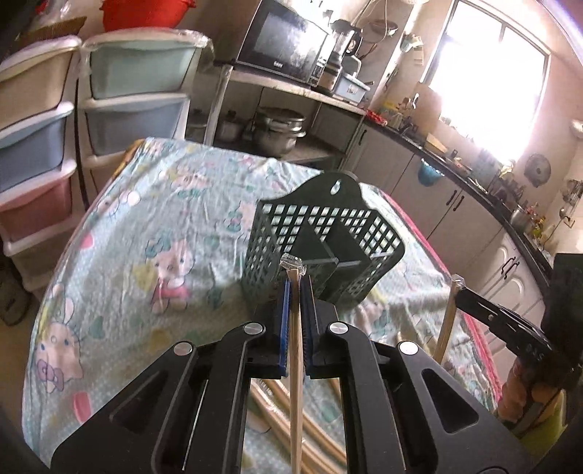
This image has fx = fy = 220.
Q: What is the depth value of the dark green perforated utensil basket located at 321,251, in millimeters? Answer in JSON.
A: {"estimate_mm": 226}
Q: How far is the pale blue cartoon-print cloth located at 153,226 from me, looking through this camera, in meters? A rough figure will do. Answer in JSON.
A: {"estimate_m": 0.29}
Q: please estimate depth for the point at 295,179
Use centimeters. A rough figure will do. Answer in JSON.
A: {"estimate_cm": 56}
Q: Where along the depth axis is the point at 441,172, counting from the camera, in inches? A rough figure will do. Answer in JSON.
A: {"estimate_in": 46}
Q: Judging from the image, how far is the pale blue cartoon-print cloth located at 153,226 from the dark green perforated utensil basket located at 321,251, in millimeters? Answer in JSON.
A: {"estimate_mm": 244}
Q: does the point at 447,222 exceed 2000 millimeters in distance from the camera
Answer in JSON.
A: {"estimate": false}
